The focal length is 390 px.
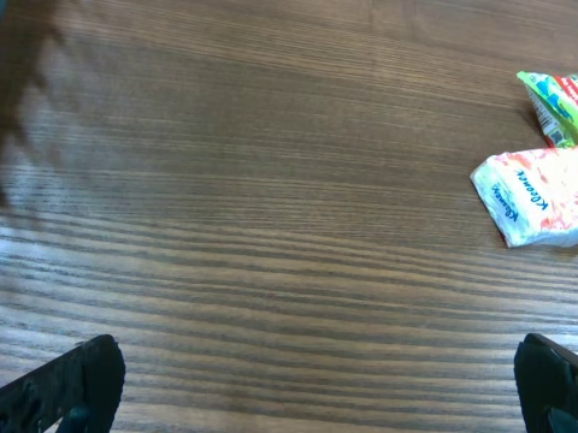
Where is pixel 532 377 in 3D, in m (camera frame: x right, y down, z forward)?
(0.055, 0.036, 0.083)

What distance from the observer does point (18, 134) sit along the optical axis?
22.3 centimetres

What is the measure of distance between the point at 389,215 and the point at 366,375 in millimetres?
92

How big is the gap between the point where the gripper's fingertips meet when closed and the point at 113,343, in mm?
49

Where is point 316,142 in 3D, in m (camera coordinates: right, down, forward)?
(0.018, -0.047, 0.246)

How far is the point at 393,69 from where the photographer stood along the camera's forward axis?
283 millimetres

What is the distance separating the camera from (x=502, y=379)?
19.9 centimetres

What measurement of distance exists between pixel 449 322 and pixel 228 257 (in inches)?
4.96

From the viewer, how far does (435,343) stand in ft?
0.67

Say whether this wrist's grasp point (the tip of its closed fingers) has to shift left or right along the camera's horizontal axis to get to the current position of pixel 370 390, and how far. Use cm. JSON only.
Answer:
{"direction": "right", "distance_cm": 3.3}

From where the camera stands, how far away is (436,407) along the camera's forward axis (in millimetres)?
190

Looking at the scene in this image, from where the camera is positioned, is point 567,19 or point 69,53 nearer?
point 69,53

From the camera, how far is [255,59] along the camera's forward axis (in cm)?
26.8

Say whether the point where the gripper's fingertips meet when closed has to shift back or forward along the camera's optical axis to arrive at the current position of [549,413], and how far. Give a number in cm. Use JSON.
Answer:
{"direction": "back", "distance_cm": 1.8}

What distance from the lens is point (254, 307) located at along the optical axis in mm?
200

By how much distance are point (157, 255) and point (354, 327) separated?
10.8 centimetres

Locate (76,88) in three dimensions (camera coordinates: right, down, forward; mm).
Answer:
(-124, -75, 240)

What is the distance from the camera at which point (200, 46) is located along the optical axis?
0.27 metres

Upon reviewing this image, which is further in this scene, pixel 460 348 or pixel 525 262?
pixel 525 262

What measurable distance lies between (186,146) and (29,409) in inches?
7.07

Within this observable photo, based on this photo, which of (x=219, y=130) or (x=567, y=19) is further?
(x=567, y=19)

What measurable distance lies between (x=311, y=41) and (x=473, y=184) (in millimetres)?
154

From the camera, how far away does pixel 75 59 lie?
0.817 feet

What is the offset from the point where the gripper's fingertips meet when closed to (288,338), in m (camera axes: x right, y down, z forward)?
(-0.008, 0.027, 0.101)

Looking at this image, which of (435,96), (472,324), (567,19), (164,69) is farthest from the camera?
(567,19)

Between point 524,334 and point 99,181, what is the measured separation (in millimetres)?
251

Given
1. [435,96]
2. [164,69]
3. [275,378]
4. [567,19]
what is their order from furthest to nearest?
1. [567,19]
2. [435,96]
3. [164,69]
4. [275,378]
